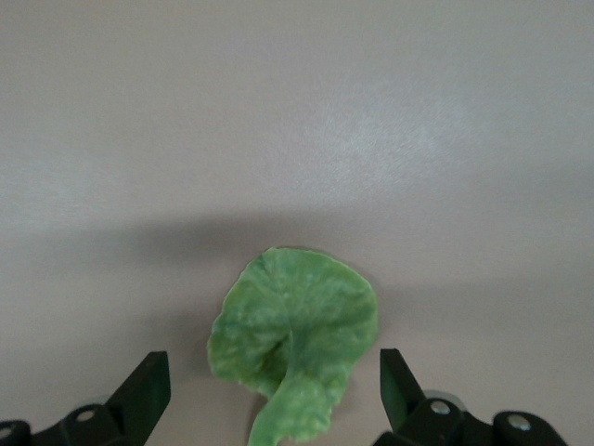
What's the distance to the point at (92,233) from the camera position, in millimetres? The point at (92,233) lies at roughly 238 millimetres from the camera.
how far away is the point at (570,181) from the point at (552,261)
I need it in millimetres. The direct distance between the point at (552,261) and the point at (570,181) works out to 52 millimetres.
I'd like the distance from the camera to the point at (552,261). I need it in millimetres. The point at (552,261) is at a depth of 231 millimetres.
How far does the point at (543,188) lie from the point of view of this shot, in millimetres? Measured from the camera, the point at (543,188) is 227 millimetres away.
